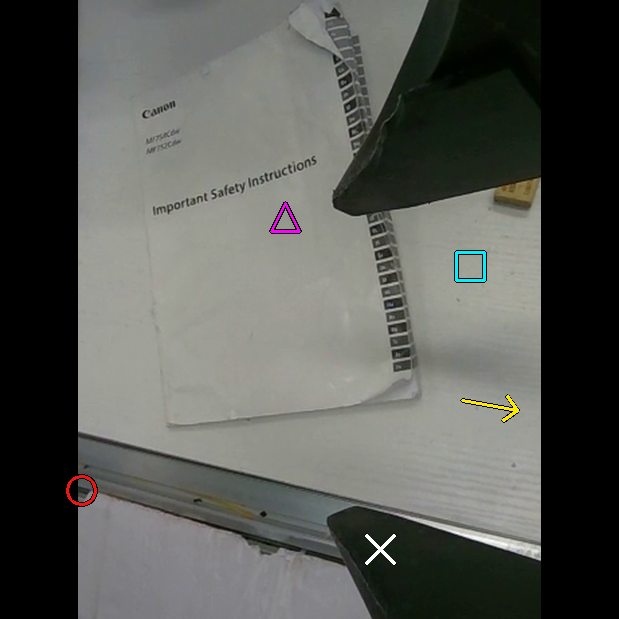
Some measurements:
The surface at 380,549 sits 119 mm from the camera.
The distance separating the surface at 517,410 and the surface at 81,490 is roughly 331 mm.
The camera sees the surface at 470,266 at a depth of 328 mm.
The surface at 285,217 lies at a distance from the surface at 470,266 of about 124 mm.
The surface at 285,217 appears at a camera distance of 359 mm.
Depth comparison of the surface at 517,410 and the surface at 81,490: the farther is the surface at 81,490.
